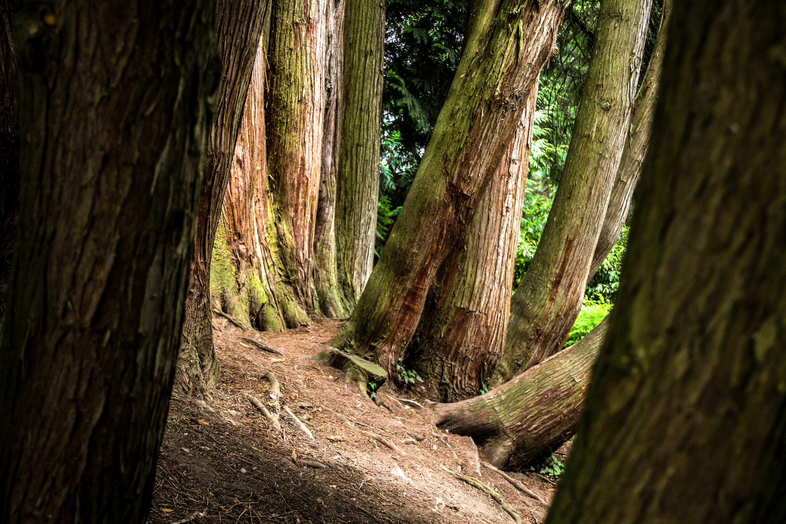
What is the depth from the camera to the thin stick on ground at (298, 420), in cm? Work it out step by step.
Edge pixels: (284, 405), (313, 439)
Actual span across the line of sight ≈ 32.4 cm
Span in pixels = sqrt((313 - 284)^2 + (439 - 405)^2) = 45 px
Focal length ≈ 540 px
Depth = focal length * actual span / span in pixels = 540 * 32.4 / 45 = 388.8 cm
